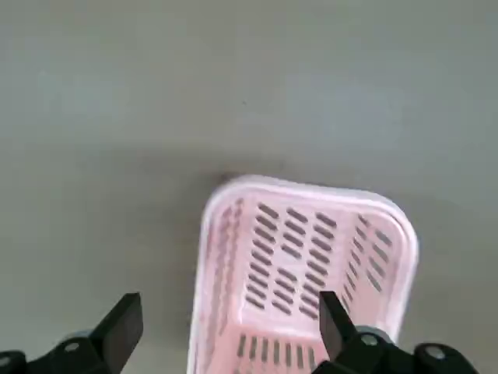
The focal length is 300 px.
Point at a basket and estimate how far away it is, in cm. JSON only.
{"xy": [303, 258], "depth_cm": 43.9}
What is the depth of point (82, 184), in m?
0.46
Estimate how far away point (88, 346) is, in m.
0.10
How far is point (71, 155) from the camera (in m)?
0.45
